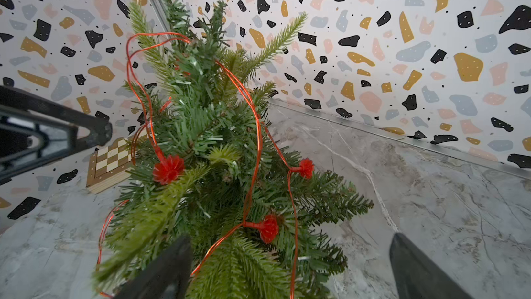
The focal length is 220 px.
What's the camera's distance to the tree, in mm?
159 mm
Does the tree lie on the left-hand or right-hand side of the gripper?
Left
